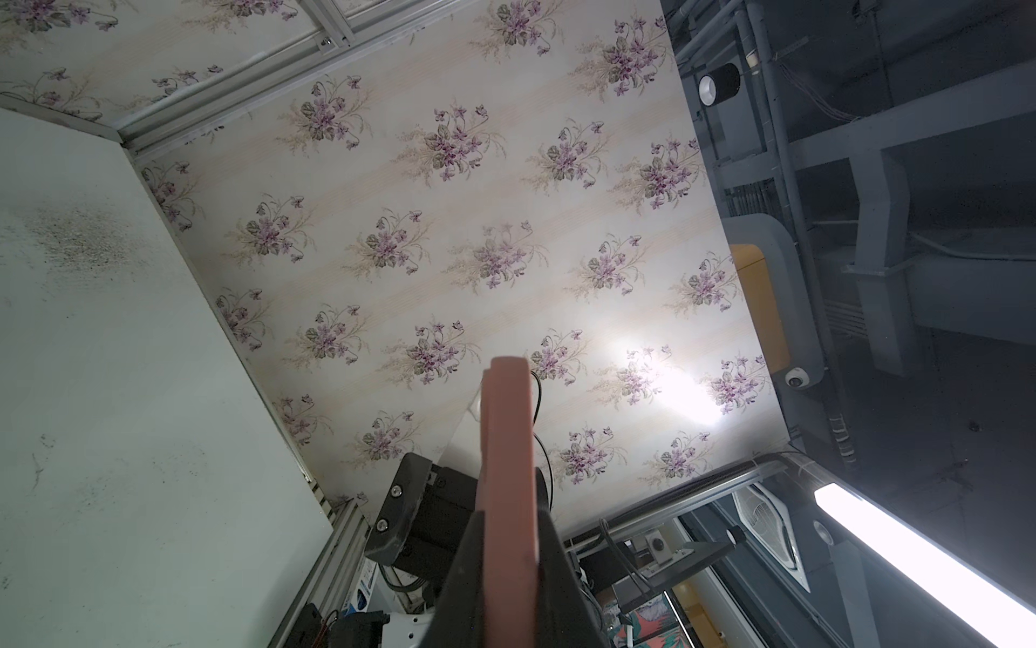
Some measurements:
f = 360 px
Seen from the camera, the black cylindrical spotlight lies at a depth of 2101 mm.
